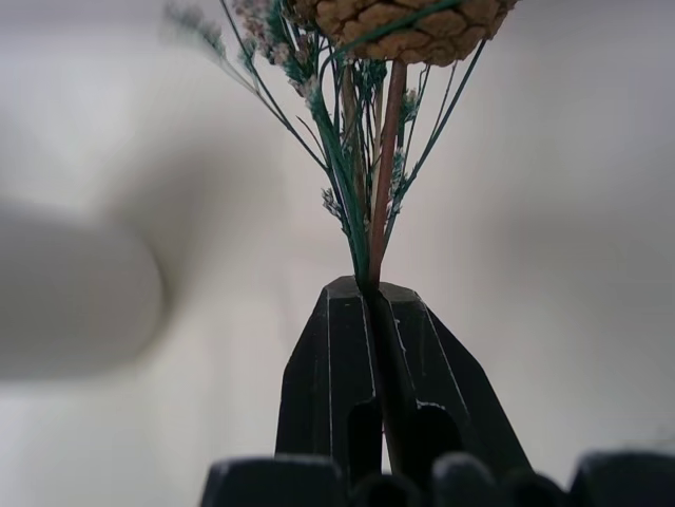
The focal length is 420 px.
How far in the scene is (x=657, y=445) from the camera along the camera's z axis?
0.564 ft

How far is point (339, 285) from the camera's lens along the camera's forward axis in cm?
9.0

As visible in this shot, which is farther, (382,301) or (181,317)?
(181,317)

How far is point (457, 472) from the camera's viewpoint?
5.0 cm

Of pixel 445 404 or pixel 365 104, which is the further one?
pixel 365 104

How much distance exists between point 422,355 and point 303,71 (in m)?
0.062

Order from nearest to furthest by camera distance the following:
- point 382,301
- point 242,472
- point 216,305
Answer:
point 242,472
point 382,301
point 216,305

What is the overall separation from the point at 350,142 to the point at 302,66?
0.019 metres

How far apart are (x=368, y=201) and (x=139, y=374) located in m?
0.185

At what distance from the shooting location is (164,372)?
218 mm

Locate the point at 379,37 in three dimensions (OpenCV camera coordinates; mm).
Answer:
(9, -40, 77)

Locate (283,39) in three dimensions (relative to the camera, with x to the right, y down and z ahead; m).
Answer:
(-0.010, -0.044, 0.086)

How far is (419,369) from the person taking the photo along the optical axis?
64 millimetres

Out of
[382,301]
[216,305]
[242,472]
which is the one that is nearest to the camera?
[242,472]

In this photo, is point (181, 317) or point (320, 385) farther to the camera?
point (181, 317)

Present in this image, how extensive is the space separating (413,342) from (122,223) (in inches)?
8.54

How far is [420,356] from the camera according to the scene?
66mm

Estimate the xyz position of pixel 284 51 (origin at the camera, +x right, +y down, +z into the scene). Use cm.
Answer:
(-1.0, -4.2, 8.7)

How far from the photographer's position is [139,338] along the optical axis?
21.7 cm

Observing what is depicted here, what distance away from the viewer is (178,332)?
221 millimetres

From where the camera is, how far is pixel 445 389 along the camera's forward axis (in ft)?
0.203

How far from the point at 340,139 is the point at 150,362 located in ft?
0.596
